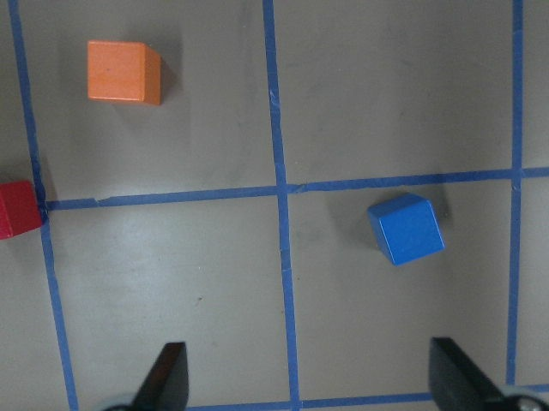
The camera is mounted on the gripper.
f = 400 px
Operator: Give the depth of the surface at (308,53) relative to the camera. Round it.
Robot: 38 centimetres
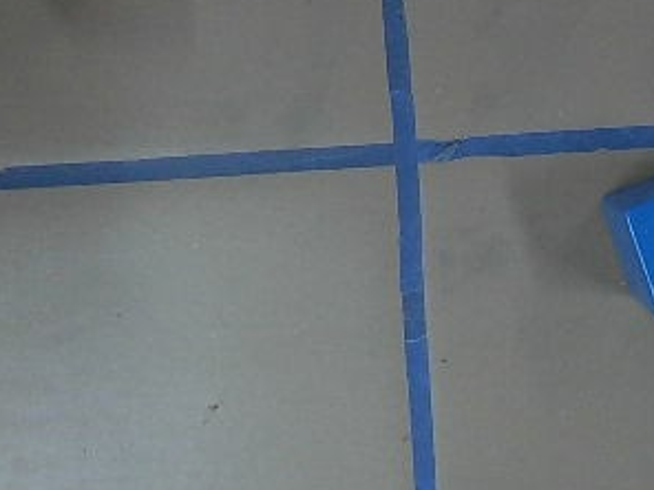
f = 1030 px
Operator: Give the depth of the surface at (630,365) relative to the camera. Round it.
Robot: 45 centimetres
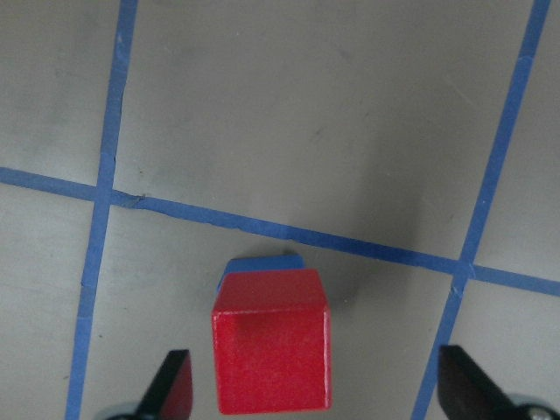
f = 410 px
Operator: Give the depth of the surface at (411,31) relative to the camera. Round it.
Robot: 24 centimetres
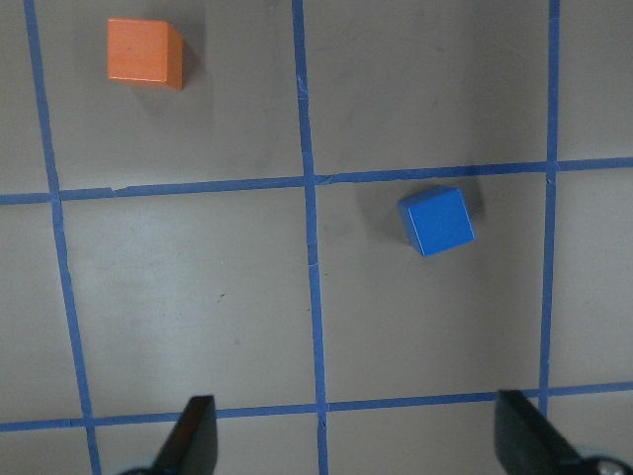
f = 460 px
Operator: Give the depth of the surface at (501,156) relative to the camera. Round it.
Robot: 45 centimetres
